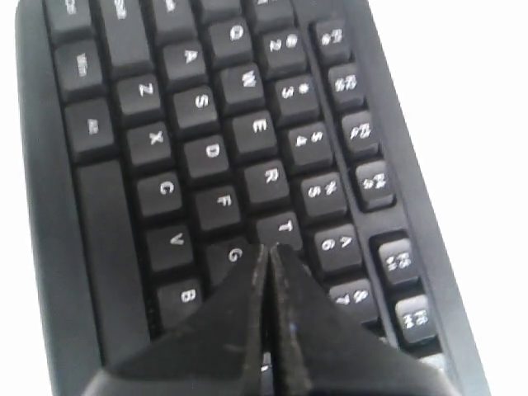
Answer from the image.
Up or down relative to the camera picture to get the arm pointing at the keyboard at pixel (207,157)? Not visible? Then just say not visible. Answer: up
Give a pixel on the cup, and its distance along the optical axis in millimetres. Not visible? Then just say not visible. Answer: not visible
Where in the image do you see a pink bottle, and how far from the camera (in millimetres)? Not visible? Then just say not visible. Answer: not visible
